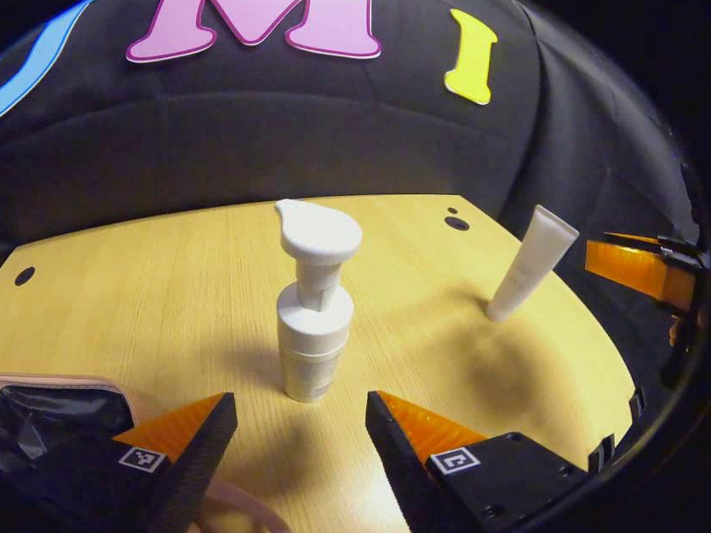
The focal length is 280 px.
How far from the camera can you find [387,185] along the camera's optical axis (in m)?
0.560

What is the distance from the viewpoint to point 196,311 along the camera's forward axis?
276 millimetres

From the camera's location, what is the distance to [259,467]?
6.28 inches

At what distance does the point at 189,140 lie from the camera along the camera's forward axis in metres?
0.312

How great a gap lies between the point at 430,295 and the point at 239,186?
0.366 m

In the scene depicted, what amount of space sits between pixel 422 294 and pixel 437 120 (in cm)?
38.4

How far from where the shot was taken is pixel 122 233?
0.349 meters

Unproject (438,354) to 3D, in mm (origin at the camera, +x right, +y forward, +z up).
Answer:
(99, 293, -112)

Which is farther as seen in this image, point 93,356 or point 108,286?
point 108,286

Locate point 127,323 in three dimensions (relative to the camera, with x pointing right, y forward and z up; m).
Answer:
(-0.262, 0.234, -0.074)

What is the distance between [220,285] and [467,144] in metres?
0.594

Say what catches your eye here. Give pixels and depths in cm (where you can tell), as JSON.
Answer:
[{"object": "tube", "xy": [530, 263], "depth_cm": 28.3}, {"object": "wooden worktop", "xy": [168, 295], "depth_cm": 28.2}, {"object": "suitcase", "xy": [40, 405]}, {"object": "white pump bottle", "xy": [314, 321], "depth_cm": 14.2}]

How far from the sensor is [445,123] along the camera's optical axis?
18.43 inches

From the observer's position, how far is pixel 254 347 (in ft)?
0.845

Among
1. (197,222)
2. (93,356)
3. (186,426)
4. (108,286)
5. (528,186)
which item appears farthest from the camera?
(528,186)

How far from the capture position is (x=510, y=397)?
0.257 m

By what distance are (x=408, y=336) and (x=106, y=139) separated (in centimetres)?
51.6

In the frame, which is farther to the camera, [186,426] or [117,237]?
[117,237]
